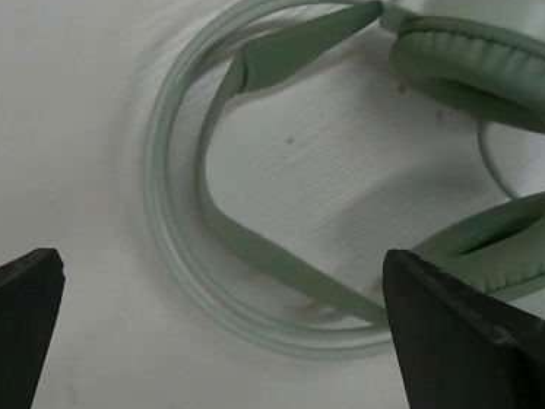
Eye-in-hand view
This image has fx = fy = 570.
How far from the camera would you say point (25,307) is? (Unit: cm)
=> ~12.5 centimeters
What's the spatial distance between point (129,111) and point (237,374)? (Unit: cm)
=> ~15.8 centimeters
How far apart are point (409,357) and point (320,133) in real space, point to point? (Unit: cm)
=> ~20.6 centimeters
Next: point (409,357) or point (234,314), which is closer to the camera?
=> point (409,357)
what depth is point (129,111) at
(Unit: cm)
=> ~30.9 centimeters
Does the gap between the lens and point (320,133) exceed 40 centimeters? (yes/no)
=> no
